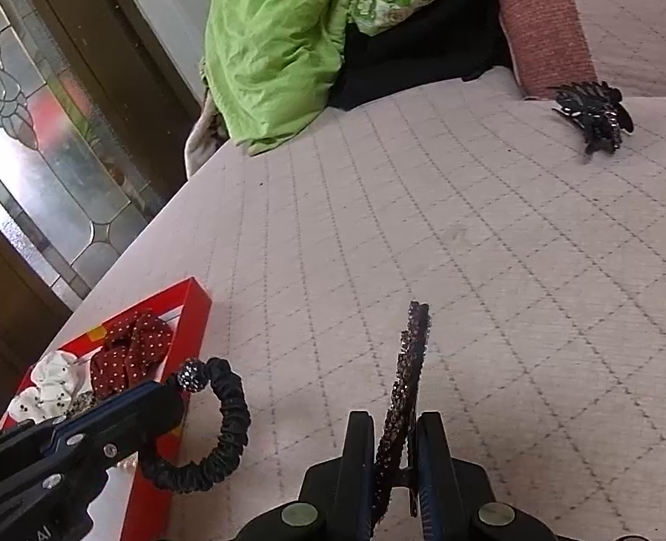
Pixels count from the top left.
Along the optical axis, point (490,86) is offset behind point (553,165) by 16.8 cm.
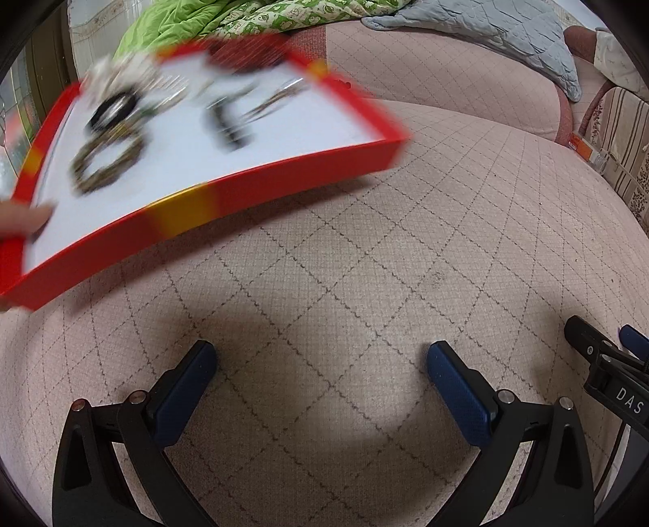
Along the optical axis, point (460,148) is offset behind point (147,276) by 11.0 cm.
